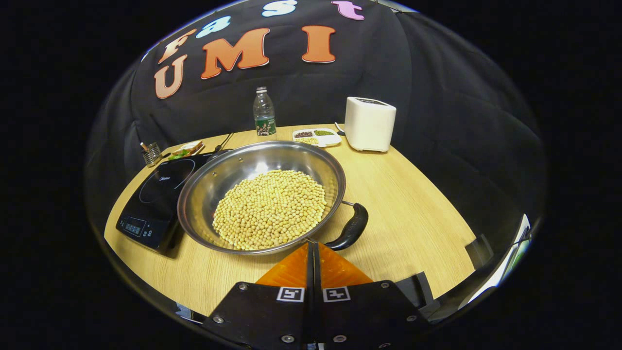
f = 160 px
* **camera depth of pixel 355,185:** 0.311 m
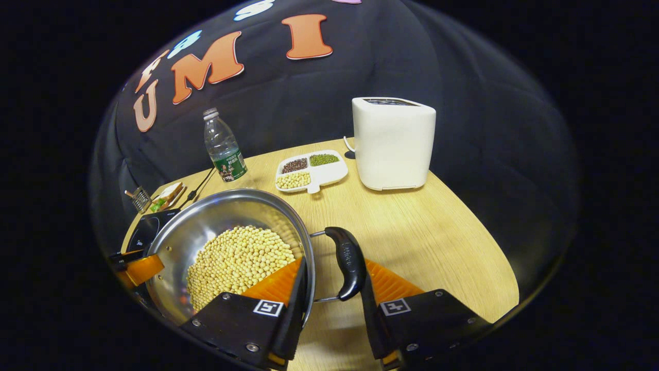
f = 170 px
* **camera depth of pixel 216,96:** 0.399 m
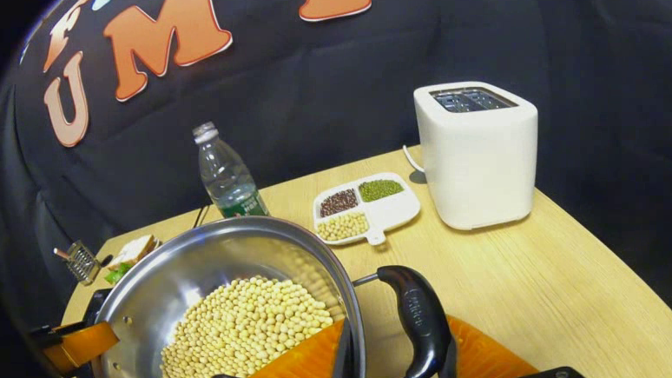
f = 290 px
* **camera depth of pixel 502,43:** 0.487 m
